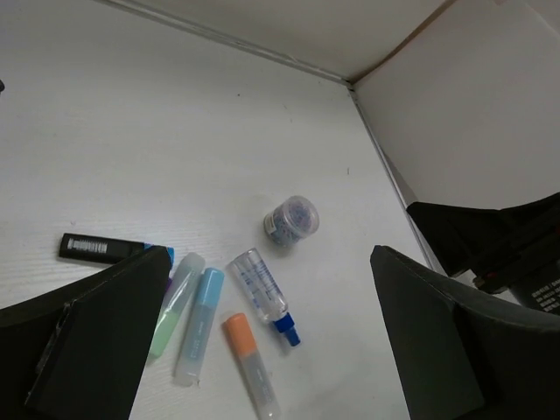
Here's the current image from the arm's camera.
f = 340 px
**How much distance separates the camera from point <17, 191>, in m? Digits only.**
0.313

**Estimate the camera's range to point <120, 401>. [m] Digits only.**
0.108

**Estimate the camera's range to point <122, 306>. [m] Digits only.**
0.109

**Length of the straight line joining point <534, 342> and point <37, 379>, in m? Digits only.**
0.095

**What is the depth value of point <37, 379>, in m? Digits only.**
0.072

